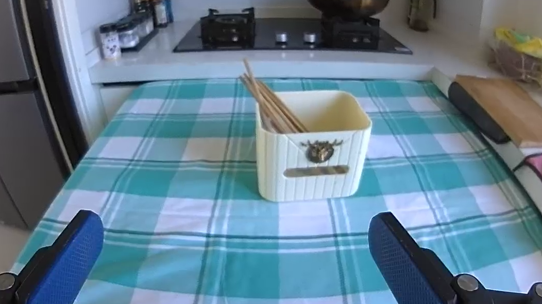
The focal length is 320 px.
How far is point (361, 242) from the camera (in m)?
0.392
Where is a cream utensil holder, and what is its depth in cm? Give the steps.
Position in the image: (320, 162)
Edges: (256, 147), (368, 143)
Apparent size = √((368 − 256)² + (147 − 143)²) = 112 px
Actual size ≈ 15.8 cm
Distance from the camera = focal length × actual size ÷ apparent size = 320 × 15.8 ÷ 112 = 45.1 cm
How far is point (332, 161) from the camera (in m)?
0.433
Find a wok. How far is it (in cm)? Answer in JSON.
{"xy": [346, 0], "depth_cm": 89.5}
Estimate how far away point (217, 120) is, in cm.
69.8
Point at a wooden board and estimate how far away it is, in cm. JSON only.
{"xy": [501, 97], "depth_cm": 56.2}
